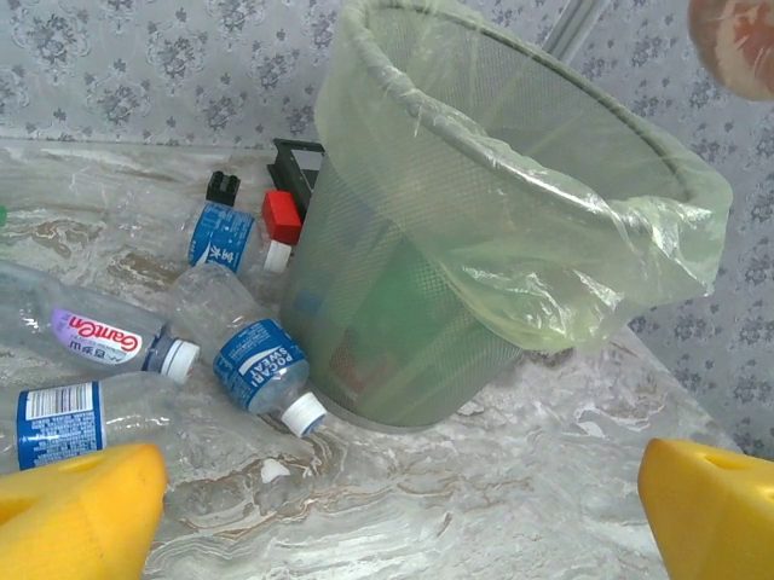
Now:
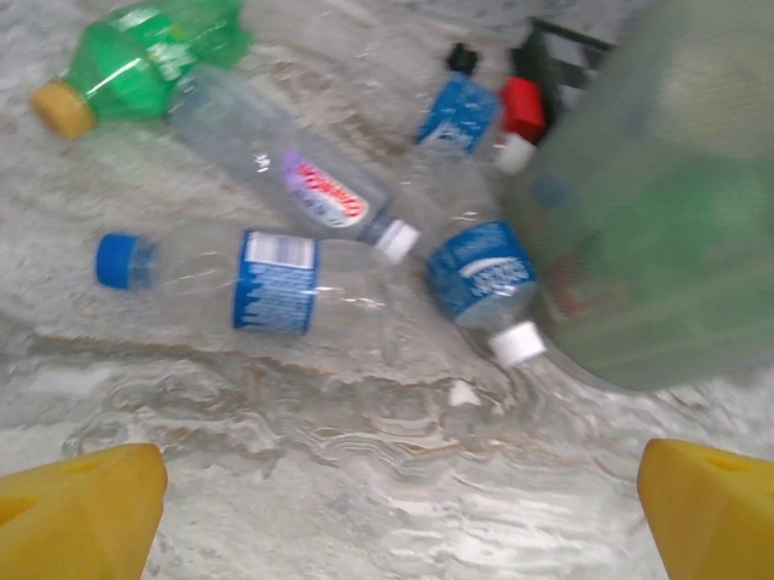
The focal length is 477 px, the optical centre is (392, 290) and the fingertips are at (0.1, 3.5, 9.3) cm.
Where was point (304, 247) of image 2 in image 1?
[84, 391]
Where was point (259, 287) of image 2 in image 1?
[44, 439]
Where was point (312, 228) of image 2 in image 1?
[99, 369]
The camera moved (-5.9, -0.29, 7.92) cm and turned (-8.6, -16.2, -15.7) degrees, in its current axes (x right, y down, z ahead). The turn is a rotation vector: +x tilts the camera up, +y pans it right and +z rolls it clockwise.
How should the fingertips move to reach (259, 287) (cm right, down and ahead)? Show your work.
Match in image 1: (44, 439)
Lens distortion: too large to triangulate
Estimated depth ≈ 24.6 cm
Right of the camera = (x − centre x) × depth / focal length = (259 − 392) × 24.6 / 477 = -6.9 cm
Down from the camera = (y − centre y) × depth / focal length = (287 − 290) × 24.6 / 477 = -0.2 cm
Offset = (right, down, depth) − fingertips = (-6.9, -0.2, 24.6) − (0.1, 3.5, 9.3) = (-7.0, -3.7, 15.3) cm
Between the fingers? no
